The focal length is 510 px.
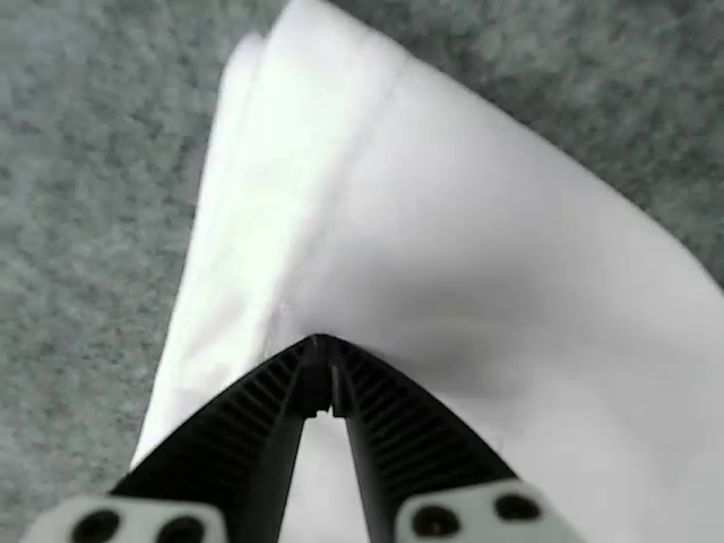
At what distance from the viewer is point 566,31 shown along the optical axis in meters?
0.087

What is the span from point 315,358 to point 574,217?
2.42 inches

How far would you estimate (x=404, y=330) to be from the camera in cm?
11.9

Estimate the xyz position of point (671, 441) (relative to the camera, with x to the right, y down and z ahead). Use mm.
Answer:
(85, 47, 136)

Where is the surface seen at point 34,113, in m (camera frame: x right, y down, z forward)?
(-0.056, -0.027, 0.092)

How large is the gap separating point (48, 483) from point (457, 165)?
0.146 meters

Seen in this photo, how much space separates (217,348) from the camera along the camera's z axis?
0.391 ft

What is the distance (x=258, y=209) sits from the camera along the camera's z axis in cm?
10.4

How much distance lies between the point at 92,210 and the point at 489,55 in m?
0.080

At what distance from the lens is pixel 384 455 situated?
0.296 feet

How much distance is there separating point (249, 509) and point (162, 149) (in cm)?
6.4

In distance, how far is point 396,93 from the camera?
9.2 centimetres

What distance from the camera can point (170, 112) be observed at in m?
0.092

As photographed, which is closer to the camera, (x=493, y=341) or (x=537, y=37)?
(x=537, y=37)

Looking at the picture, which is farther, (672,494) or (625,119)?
(672,494)

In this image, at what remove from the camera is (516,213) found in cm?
10.3

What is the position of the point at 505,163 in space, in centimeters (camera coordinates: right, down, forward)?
(3.0, -1.9, 9.9)

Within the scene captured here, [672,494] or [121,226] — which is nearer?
[121,226]

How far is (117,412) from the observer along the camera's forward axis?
0.438ft

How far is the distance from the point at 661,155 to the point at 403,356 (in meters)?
0.068
